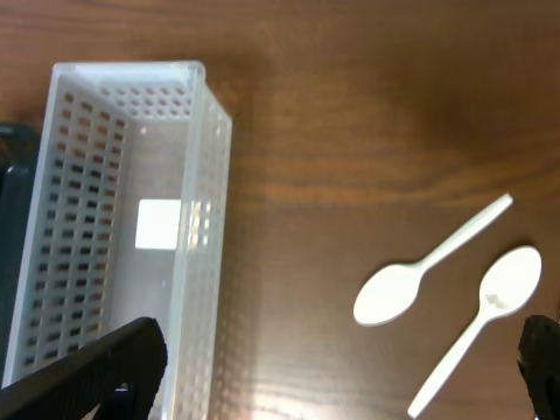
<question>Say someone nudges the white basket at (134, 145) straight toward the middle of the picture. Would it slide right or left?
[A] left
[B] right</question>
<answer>B</answer>
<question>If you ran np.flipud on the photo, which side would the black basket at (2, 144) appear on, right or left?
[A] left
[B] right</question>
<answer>A</answer>
